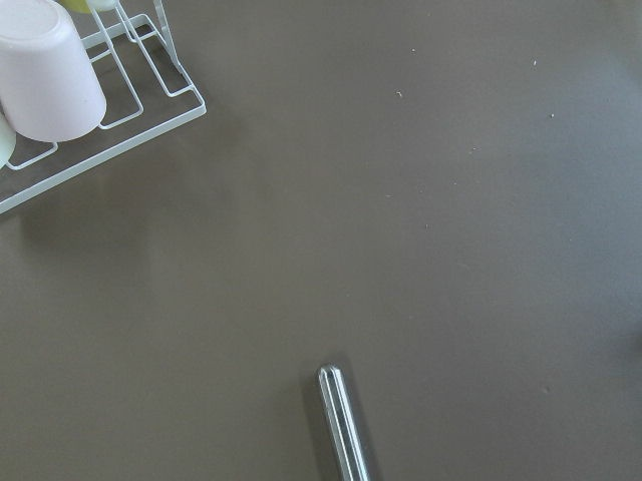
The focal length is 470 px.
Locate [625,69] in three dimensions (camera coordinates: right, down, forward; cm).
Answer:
(36.8, -21.1, 56.2)

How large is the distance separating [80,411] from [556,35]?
2.126ft

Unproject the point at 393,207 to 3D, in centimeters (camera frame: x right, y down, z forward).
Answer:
(7.3, -3.6, 47.1)

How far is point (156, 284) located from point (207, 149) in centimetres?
14.2

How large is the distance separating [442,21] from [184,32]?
0.978ft

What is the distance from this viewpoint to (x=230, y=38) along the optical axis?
1.675 feet

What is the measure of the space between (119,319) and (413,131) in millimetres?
345

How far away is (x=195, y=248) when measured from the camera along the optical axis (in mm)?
436

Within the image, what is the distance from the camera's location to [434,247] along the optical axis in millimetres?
463

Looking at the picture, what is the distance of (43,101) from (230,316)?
22.4 cm

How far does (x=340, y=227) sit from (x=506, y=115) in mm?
235

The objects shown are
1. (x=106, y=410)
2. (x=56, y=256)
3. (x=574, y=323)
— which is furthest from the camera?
(x=574, y=323)

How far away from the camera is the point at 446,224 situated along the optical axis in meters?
0.47

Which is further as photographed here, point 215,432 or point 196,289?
point 196,289

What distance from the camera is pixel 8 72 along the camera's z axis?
1.060 feet

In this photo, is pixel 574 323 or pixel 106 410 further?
pixel 574 323

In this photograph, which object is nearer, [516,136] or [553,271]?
[553,271]

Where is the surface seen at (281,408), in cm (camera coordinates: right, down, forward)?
(-3.5, 14.2, 40.2)

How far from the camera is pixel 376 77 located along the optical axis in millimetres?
517

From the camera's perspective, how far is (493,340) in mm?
442

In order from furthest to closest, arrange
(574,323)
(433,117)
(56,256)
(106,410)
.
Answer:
(433,117) → (574,323) → (56,256) → (106,410)

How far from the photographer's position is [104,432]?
1.251ft

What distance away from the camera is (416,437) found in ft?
1.34
